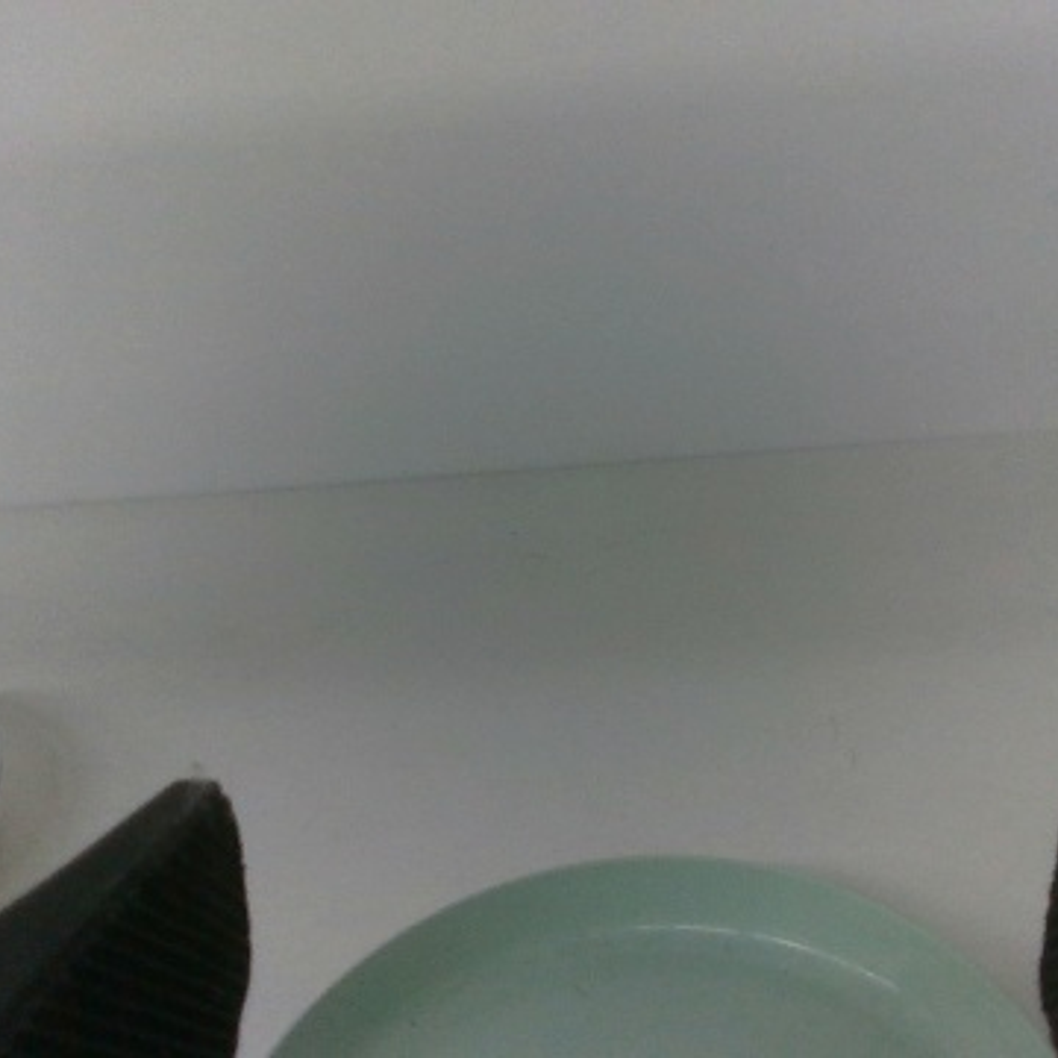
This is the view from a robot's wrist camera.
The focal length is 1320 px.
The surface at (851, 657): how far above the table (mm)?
It's 0mm up.
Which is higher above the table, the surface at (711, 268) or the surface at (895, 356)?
The surface at (711, 268) is higher.
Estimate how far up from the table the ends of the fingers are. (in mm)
The drop is 180mm.
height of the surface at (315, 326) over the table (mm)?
It's 83mm up.
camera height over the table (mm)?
It's 262mm up.
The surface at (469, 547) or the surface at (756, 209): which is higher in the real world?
It's the surface at (756, 209).
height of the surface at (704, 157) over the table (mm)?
Its height is 146mm.
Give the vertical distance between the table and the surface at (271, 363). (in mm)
It's 66mm up.
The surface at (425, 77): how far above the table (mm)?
Its height is 189mm.
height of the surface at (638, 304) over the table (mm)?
It's 81mm up.
